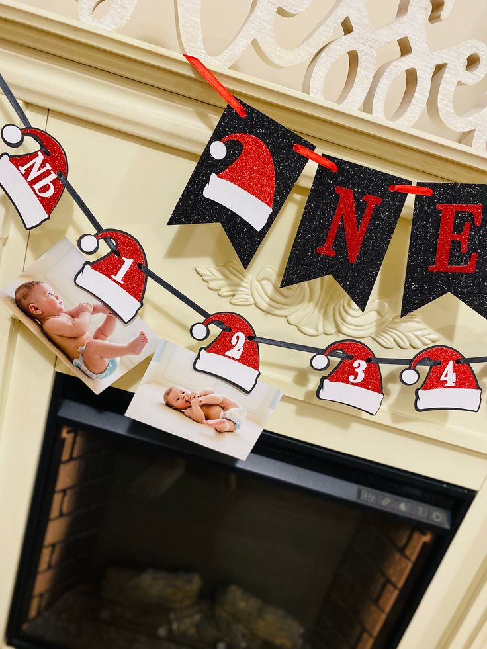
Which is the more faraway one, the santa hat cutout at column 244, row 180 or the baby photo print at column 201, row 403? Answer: the baby photo print
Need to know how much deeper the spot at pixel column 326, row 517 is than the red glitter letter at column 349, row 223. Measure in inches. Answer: roughly 8.9 in
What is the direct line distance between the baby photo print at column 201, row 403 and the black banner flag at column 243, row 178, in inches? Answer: roughly 11.2 in
